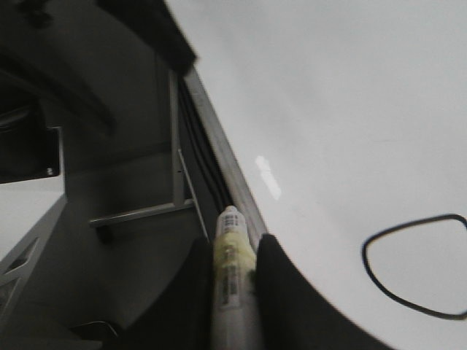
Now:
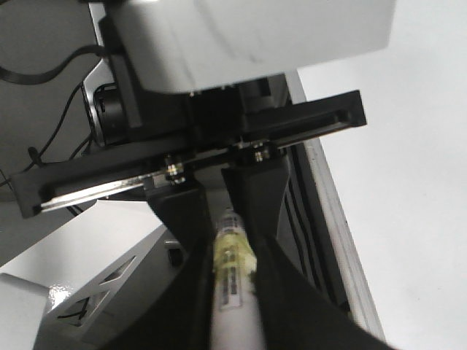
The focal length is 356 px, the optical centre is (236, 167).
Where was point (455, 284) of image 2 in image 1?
[328, 191]
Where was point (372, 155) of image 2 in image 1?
[253, 91]
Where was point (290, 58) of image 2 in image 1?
moved
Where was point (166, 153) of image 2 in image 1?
moved
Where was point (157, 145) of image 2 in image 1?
moved
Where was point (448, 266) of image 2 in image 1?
[321, 178]
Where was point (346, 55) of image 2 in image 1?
moved
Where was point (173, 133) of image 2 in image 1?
moved
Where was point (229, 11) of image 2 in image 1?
out of view
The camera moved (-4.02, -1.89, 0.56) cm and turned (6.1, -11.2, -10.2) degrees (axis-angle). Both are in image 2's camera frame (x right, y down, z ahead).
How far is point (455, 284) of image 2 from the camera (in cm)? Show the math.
In image 1: (328, 191)
Lens distortion: small
Corrected for the turn = (328, 191) rotated by (-6.1, 11.2, 10.2) degrees = (399, 257)
Disparity in x = 399 - 455 = -56 px
Pixels from centre = 399 - 236 = 163 px
Depth = (focal length * move right - pixels from centre * move ahead) / disparity = (356 * (-4.02) - 163 * 0.56) / (-56) = (-1431.12 - 91.28) / (-56) = -1522.4 / (-56) = 27.2 cm
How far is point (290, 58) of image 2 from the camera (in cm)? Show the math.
In image 1: it moved, so can't triangulate
Estimated depth: about 7.3 cm
